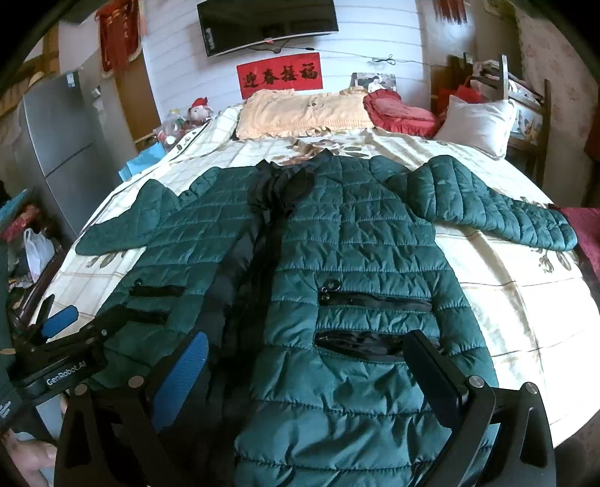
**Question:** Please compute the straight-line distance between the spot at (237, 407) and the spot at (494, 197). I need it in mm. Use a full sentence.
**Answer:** Measured point to point, the spot at (237, 407) and the spot at (494, 197) are 500 mm apart.

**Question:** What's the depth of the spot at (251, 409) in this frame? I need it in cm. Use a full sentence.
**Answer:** Measured from the camera, the spot at (251, 409) is 14.4 cm away.

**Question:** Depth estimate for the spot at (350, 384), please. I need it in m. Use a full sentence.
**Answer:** Relative to the camera, the spot at (350, 384) sits at a depth of 0.152 m.

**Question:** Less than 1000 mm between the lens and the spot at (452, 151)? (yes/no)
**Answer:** Yes

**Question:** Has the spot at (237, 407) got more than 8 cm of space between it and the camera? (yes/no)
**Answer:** Yes

